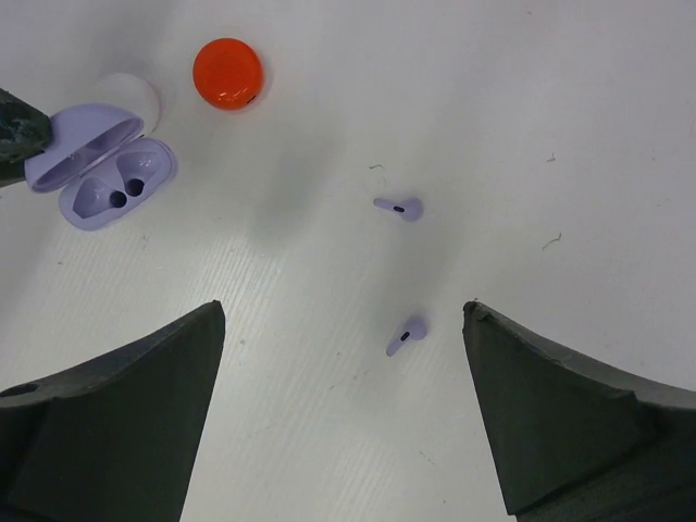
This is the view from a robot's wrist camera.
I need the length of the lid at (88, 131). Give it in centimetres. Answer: around 4.0cm
